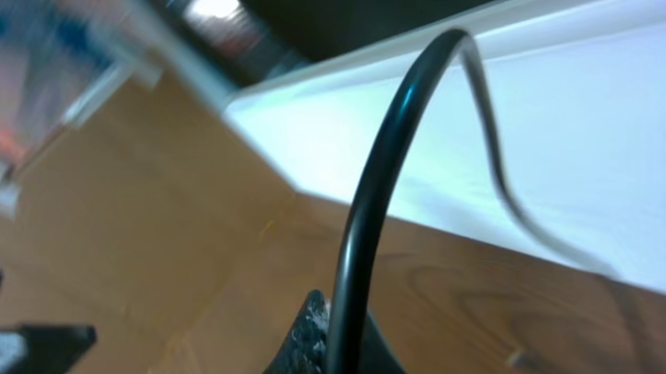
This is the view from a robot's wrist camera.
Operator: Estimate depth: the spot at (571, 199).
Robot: 39.4 cm
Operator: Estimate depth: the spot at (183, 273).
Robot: 104.5 cm
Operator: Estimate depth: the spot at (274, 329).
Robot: 80.2 cm
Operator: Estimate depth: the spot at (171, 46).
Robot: 91.1 cm
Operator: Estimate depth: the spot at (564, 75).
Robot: 28.6 cm
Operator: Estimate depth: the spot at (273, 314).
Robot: 83.8 cm
